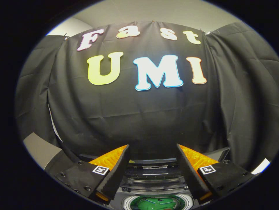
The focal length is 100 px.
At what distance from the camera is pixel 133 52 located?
0.666m

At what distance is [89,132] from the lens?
719mm

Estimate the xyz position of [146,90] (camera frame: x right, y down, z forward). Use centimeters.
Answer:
(4.7, -12.0, 67.0)

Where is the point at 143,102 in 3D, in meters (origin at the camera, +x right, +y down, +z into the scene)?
(0.031, -0.018, 0.676)

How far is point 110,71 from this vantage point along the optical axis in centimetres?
68.3

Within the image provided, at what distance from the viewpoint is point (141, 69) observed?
0.658m

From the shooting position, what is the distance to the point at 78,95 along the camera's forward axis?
0.680 metres

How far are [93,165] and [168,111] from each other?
65.5cm

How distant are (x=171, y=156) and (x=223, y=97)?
74.7 cm

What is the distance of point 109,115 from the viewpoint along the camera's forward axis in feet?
2.288

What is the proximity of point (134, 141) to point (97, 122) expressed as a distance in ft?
1.125

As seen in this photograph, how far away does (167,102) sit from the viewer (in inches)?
26.21

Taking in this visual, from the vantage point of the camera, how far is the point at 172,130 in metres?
0.682

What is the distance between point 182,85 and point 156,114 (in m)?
0.318

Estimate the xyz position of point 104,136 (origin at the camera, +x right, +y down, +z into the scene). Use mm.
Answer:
(-297, 289, 717)

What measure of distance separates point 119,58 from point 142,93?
0.393 meters

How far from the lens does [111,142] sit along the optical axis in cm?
71.9

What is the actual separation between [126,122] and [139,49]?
0.677 metres
